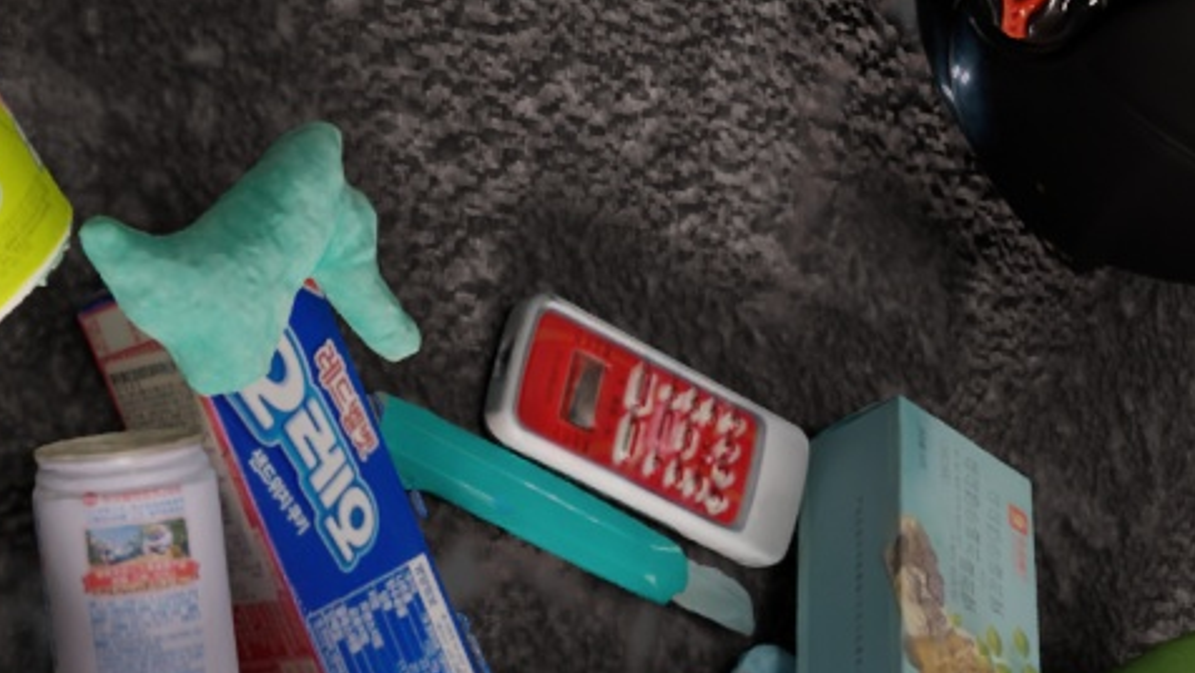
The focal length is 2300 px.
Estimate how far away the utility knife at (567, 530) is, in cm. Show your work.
Edge pixels: (380, 430), (757, 622)
True size across the line of sight ~ 14.4 cm
Apparent size = sqrt((757 - 380)**2 + (622 - 430)**2) = 423 px
Distance from the camera = focal length * true size / apparent size = 2300 * 14.4 / 423 = 78.3 cm
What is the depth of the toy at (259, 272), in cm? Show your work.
Edge pixels: (128, 319), (376, 212)
True size across the line of sight ~ 7.7 cm
Apparent size = sqrt((376 - 128)**2 + (319 - 212)**2) = 270 px
Distance from the camera = focal length * true size / apparent size = 2300 * 7.7 / 270 = 65.6 cm
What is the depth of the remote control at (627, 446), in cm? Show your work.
Edge pixels: (498, 354), (799, 508)
True size across the line of sight ~ 11.8 cm
Apparent size = sqrt((799 - 498)**2 + (508 - 354)**2) = 338 px
Distance from the camera = focal length * true size / apparent size = 2300 * 11.8 / 338 = 80.3 cm
